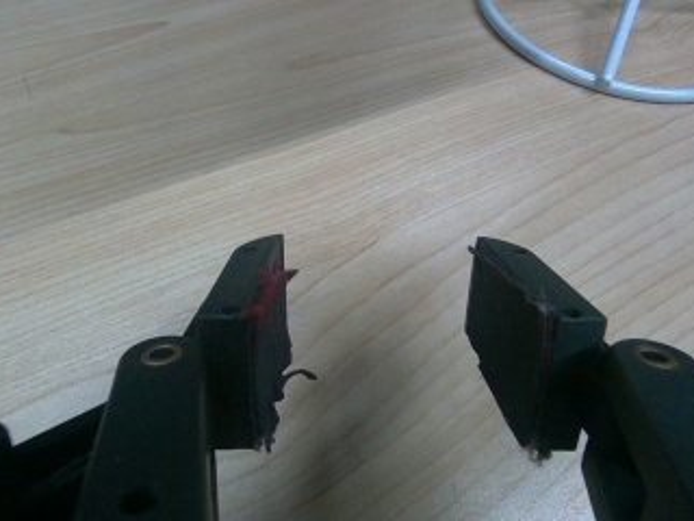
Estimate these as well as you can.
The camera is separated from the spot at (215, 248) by 14.6 centimetres.
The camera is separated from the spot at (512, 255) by 9.2 centimetres.
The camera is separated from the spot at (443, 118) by 18.4 centimetres.
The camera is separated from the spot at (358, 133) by 17.7 centimetres.
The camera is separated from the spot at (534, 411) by 7.9 centimetres.
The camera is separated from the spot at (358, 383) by 12.6 centimetres.
